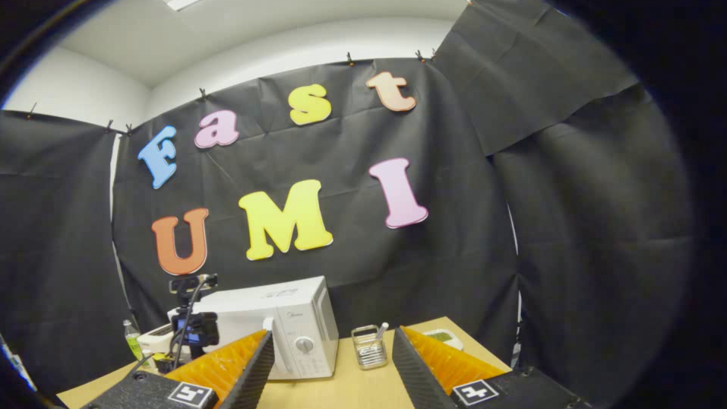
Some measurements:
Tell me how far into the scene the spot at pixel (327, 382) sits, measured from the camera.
It's 42.0 centimetres away.
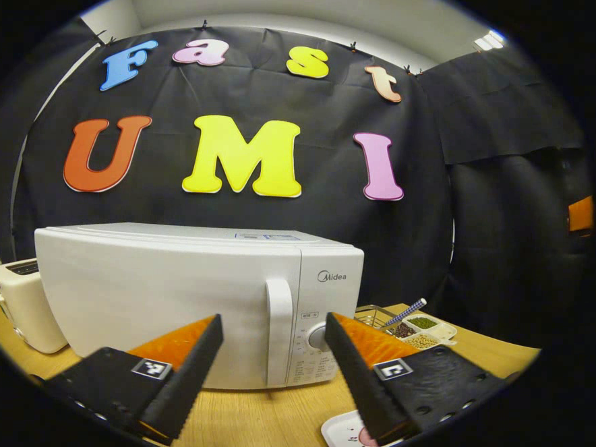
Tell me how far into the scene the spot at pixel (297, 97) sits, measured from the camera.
It's 65.0 centimetres away.
